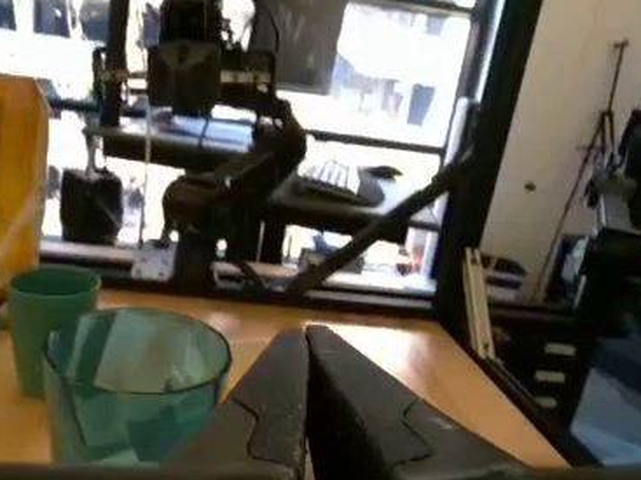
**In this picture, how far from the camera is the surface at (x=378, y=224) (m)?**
0.78

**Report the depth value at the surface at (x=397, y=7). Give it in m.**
3.48

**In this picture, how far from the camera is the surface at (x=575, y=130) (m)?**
3.56

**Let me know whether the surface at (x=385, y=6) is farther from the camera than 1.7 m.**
Yes

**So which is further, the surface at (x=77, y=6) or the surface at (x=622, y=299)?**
surface at (x=77, y=6)

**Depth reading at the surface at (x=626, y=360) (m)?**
1.67

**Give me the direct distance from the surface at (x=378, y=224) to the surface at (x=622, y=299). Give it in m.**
0.38

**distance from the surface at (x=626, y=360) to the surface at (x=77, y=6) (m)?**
3.09

